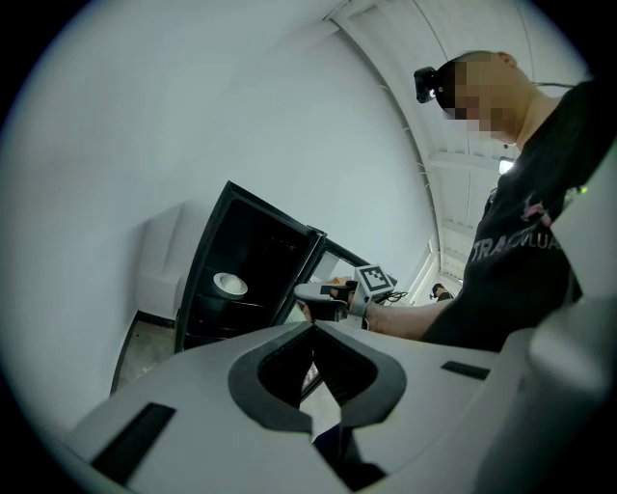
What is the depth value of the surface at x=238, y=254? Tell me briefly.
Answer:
About 0.708 m from the camera.
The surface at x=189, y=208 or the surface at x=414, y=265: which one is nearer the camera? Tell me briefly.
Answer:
The surface at x=189, y=208, it seems.
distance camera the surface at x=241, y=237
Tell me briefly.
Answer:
It's roughly 0.689 m from the lens.
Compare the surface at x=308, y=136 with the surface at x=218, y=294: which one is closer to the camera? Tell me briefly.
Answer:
The surface at x=218, y=294, it seems.
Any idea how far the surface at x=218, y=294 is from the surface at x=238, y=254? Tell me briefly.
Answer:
Straight line: 0.261 m.
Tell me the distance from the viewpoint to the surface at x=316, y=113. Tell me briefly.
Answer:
The camera is 0.843 m from the surface at x=316, y=113.
